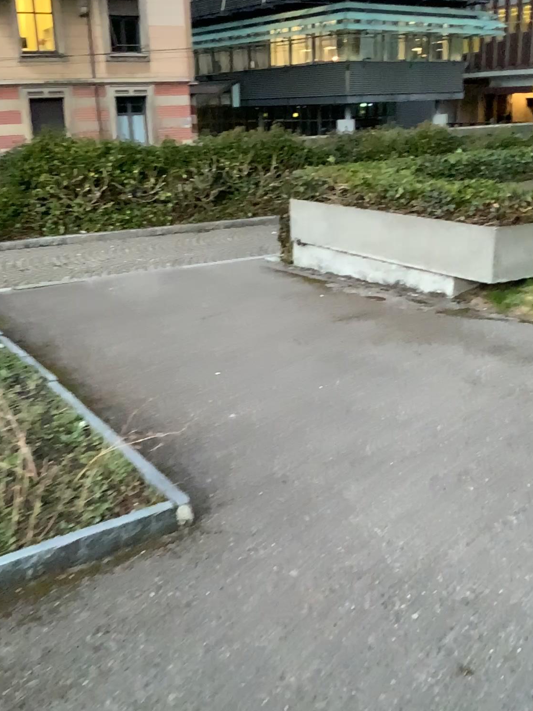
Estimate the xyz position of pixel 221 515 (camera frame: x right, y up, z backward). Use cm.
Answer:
(-17, -59, -281)

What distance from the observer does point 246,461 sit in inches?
128

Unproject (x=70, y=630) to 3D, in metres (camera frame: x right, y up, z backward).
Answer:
(-0.56, -0.79, -2.21)

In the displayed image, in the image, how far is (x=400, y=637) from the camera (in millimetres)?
2122

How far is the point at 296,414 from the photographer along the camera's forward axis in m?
3.73

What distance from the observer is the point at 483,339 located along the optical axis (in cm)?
469

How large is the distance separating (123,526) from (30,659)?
0.57 meters

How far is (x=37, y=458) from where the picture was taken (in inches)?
127

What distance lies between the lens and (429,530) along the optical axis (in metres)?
2.64

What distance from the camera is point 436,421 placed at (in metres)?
3.54

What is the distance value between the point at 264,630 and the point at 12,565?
85 centimetres

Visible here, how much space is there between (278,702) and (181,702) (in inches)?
9.6

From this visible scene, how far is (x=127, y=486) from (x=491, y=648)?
58.3 inches

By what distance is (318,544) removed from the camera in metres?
2.59

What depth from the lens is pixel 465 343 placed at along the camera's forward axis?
4.64 metres

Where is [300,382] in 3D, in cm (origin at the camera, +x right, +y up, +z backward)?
(18, -15, -417)
